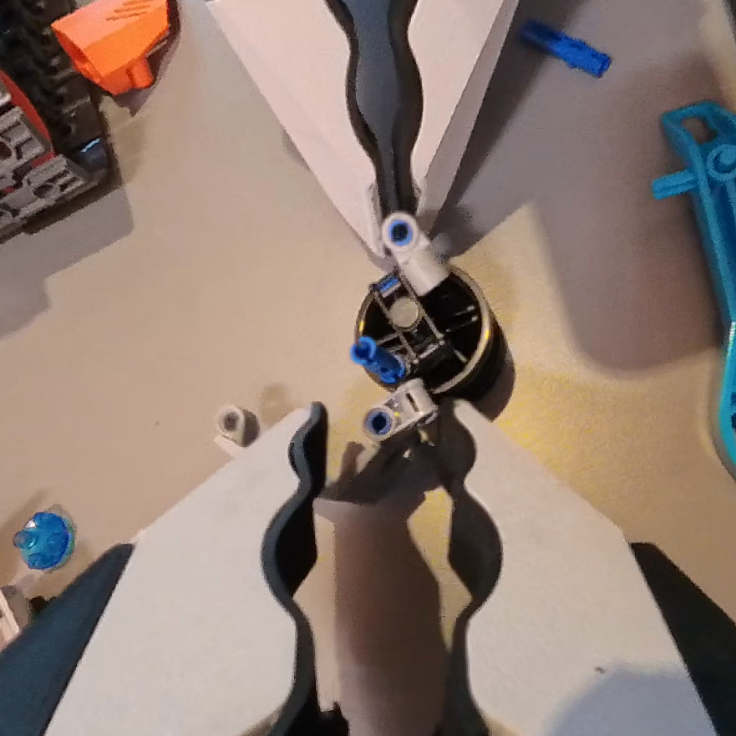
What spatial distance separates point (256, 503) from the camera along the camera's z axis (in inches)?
3.94

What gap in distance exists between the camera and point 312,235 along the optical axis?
0.624 ft

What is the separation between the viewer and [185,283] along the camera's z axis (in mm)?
198

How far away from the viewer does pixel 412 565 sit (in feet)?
0.506

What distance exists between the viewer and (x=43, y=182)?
19.2 cm

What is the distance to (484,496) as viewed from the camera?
0.100m
